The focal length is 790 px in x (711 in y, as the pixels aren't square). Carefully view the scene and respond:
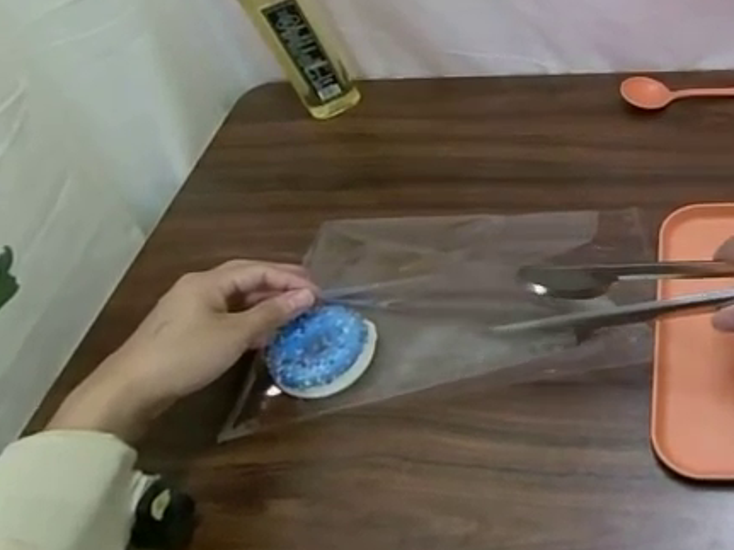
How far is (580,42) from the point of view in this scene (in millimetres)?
662

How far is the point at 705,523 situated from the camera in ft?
1.430

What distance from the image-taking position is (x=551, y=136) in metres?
0.654

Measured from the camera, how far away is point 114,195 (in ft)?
2.321

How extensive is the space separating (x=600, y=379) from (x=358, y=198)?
0.910 ft

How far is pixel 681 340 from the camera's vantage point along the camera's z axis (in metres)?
0.499

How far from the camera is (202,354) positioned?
1.760 feet

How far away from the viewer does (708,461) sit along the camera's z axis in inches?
17.54

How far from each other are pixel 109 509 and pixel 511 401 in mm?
214

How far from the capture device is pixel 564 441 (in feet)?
1.621

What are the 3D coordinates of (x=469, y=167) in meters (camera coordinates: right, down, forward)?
(0.079, -0.097, 0.660)

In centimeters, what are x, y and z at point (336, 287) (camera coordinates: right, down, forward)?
(-1.9, 0.8, 59.9)

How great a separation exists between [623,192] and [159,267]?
374 mm

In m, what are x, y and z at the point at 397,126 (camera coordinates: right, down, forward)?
(0.023, -0.147, 0.727)

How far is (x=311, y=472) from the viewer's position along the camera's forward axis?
0.556 m
